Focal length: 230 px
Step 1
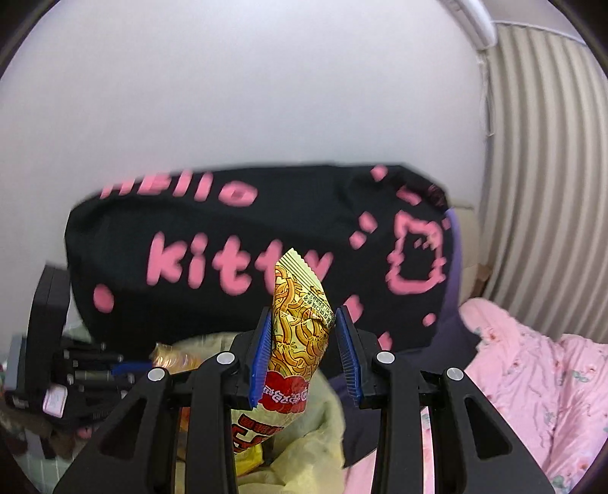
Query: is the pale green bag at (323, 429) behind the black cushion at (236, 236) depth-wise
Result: Nope.
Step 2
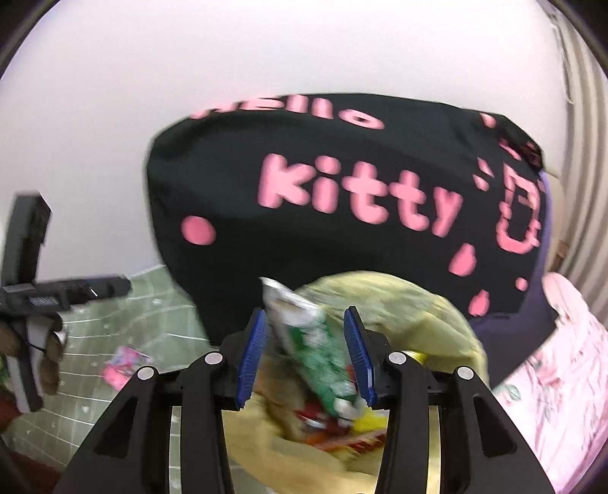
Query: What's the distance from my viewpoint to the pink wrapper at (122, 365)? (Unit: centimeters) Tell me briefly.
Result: The camera is 27.5cm from the pink wrapper at (122, 365).
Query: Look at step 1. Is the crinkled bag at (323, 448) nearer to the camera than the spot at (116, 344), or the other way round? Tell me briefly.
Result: It's the crinkled bag at (323, 448).
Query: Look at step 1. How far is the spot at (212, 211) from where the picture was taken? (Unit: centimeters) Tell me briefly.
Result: About 32.2cm from the camera.
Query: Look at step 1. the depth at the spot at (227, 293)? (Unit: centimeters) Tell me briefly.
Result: It's about 31.4cm away.
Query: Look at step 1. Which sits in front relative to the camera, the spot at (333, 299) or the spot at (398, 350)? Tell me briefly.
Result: The spot at (333, 299) sits closer.
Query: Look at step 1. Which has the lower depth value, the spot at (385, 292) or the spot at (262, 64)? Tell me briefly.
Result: The spot at (262, 64) is nearer.
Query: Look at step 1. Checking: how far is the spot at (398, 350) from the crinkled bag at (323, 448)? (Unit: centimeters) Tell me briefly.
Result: Best guess: 52.5cm.
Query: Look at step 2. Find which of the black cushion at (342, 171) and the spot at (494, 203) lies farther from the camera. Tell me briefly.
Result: The spot at (494, 203), by depth.
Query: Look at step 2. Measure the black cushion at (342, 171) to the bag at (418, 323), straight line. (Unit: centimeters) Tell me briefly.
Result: Looks like 19.3cm.
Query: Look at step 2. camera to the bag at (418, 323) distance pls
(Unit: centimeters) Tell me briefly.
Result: Close to 22.2cm.
